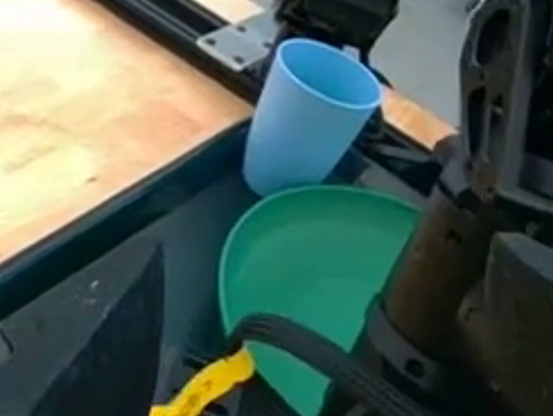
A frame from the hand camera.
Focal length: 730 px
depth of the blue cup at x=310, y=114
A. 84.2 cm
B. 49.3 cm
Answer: B
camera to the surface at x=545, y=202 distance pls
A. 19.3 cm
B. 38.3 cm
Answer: A
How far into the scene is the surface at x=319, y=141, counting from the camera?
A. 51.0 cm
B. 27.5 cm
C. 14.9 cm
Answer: A
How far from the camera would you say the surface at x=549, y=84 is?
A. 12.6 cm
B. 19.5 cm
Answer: B
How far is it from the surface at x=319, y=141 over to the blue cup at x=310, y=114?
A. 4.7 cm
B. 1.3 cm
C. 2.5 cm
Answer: C
